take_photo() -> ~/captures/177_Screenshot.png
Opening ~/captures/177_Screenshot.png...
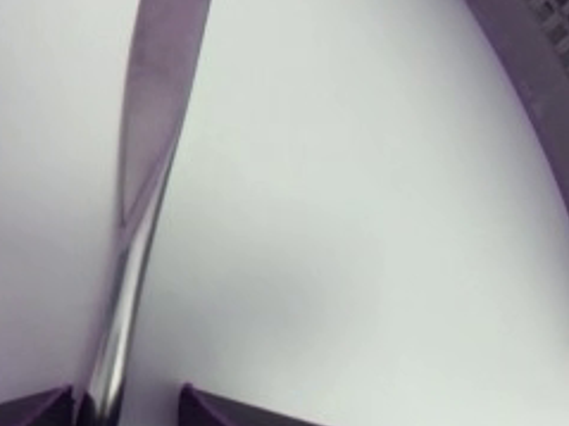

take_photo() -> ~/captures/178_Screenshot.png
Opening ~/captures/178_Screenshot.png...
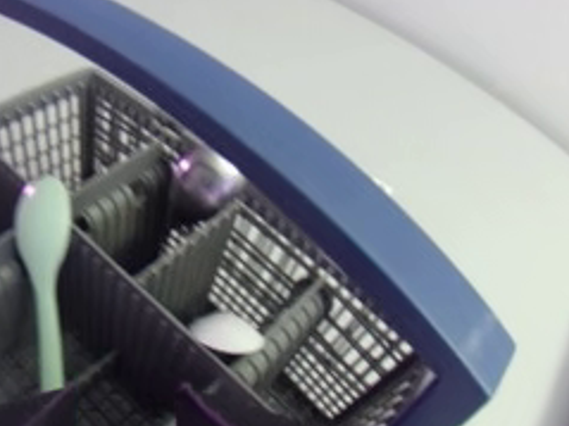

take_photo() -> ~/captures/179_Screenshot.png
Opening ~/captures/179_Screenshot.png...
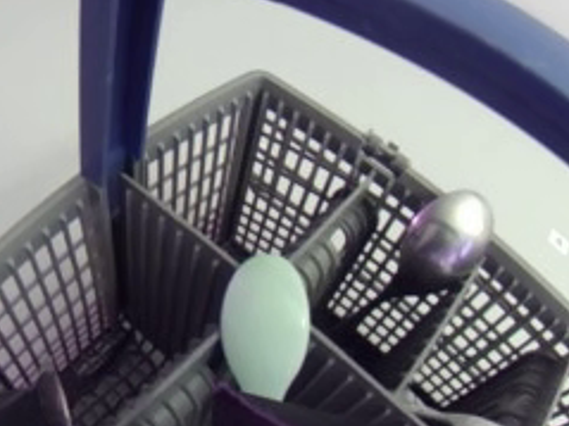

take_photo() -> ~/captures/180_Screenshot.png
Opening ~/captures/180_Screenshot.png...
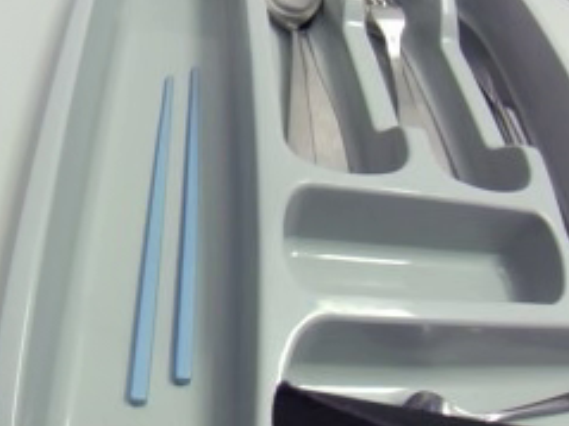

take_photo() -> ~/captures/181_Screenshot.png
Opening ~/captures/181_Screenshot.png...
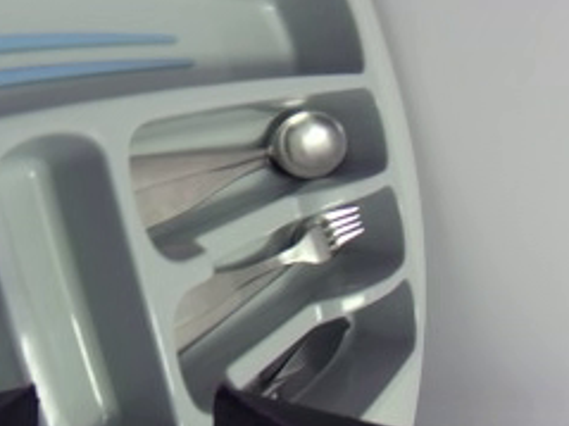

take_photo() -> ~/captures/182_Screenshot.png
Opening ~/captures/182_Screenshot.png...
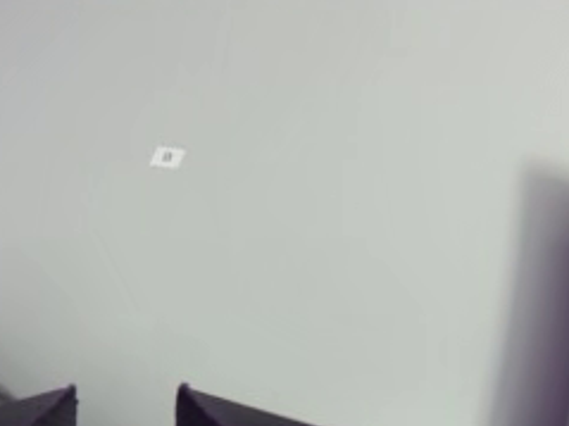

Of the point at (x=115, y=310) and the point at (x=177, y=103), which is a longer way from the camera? point at (x=177, y=103)
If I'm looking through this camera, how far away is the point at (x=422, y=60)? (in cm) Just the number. 35.4
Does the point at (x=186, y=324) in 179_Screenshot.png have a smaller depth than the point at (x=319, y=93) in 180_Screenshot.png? yes
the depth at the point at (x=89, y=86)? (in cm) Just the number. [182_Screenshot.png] 36.5
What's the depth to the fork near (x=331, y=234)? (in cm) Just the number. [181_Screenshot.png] 35.5
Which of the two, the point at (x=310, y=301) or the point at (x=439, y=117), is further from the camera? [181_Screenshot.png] point at (x=439, y=117)
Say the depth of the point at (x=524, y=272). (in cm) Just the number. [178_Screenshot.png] 43.2
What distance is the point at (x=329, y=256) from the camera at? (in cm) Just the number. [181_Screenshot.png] 34.1
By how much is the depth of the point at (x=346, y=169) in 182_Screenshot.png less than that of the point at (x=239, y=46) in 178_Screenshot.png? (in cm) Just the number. 21.4
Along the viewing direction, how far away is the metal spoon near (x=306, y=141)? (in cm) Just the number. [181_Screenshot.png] 34.4
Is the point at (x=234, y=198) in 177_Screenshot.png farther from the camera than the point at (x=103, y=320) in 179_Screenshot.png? no
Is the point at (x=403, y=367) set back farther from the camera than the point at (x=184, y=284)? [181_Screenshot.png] yes
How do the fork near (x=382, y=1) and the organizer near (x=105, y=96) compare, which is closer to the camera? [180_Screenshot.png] organizer
